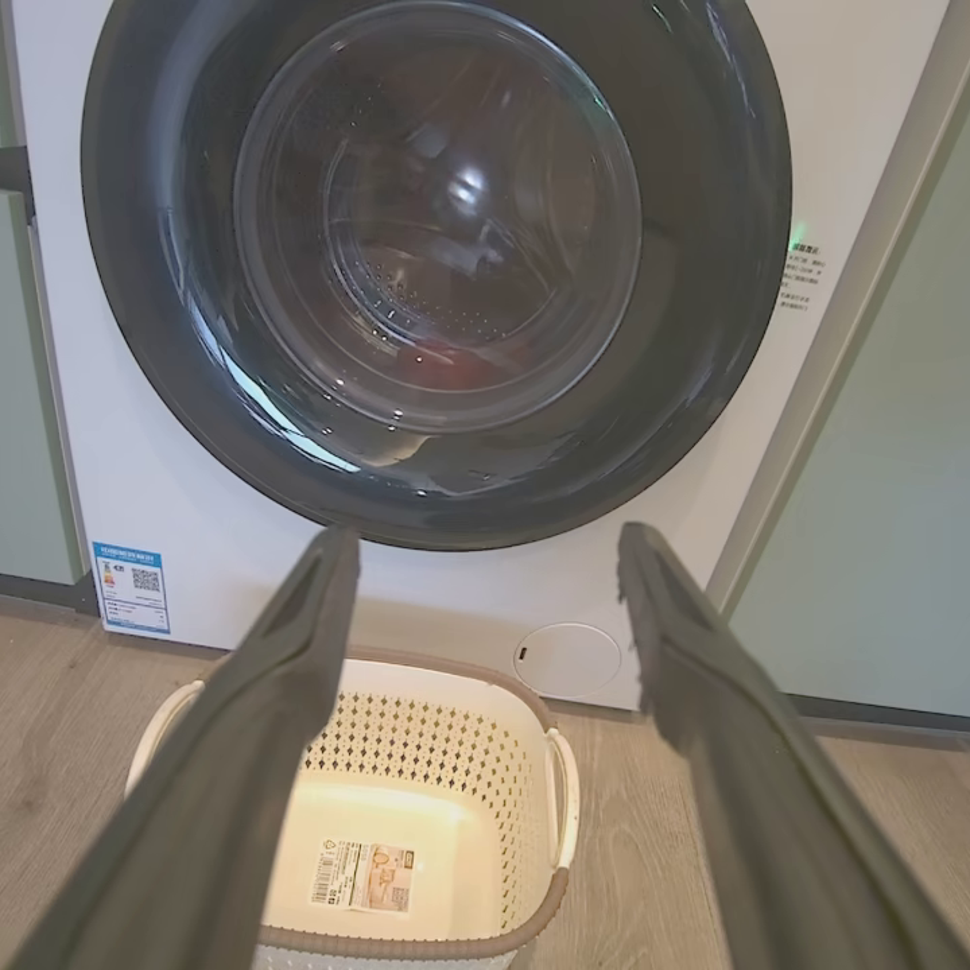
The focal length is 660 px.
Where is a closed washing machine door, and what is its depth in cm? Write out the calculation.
Pixel: (438, 255)
Endpoints: (101, 274), (780, 274)
Span in the image = 780 - 101 = 679 px
Actual span ≈ 49.4 cm
Depth = focal length * actual span / span in the image = 660 * 49.4 / 679 = 48.0 cm
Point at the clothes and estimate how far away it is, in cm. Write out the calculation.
Pixel: (450, 360)
Endpoints: (398, 364), (515, 364)
Span in the image = 515 - 398 = 117 px
Actual span ≈ 10.2 cm
Depth = focal length * actual span / span in the image = 660 * 10.2 / 117 = 57.5 cm
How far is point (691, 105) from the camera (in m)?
0.431
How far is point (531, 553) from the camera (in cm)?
63.9
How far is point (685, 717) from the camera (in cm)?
8.0
